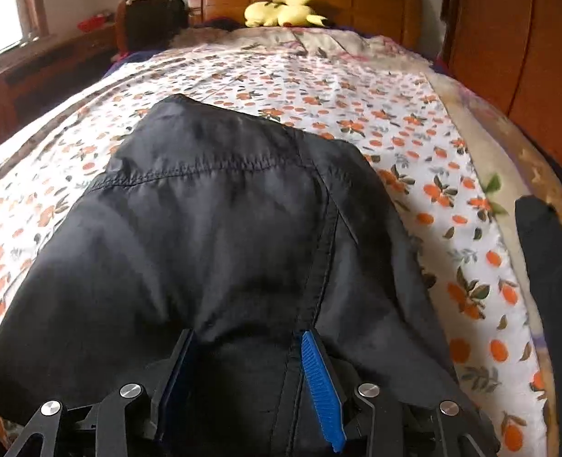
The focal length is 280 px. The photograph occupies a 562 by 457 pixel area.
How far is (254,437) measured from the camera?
0.086m

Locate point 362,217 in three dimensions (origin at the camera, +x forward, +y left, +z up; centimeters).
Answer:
(16.5, -4.9, 0.7)

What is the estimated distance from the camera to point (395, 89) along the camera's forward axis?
0.653 metres

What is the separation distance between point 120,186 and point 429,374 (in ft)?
0.719

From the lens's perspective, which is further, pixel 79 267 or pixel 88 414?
pixel 79 267

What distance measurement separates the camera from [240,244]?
14.1cm

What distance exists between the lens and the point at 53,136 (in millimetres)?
451

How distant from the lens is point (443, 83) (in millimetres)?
642

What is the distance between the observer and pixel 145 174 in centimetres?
18.5

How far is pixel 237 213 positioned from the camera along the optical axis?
0.513 feet

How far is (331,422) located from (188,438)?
61mm

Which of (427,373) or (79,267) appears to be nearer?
(427,373)

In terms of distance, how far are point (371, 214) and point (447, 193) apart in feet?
0.751

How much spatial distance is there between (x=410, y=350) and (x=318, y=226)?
8.0 cm

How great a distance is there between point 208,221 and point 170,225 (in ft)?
0.073

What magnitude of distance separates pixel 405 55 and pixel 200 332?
62.36 inches

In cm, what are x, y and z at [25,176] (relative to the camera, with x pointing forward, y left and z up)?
(35.3, 45.9, 11.9)

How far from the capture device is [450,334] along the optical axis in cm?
18.3

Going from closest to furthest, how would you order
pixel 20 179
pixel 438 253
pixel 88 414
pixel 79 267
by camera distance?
pixel 88 414, pixel 79 267, pixel 438 253, pixel 20 179

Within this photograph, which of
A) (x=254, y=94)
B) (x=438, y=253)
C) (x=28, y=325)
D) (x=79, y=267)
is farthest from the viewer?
(x=254, y=94)

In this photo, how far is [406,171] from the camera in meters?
0.357

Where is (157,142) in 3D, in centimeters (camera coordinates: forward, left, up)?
(20.9, 9.9, 7.3)

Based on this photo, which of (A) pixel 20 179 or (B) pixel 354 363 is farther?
(A) pixel 20 179
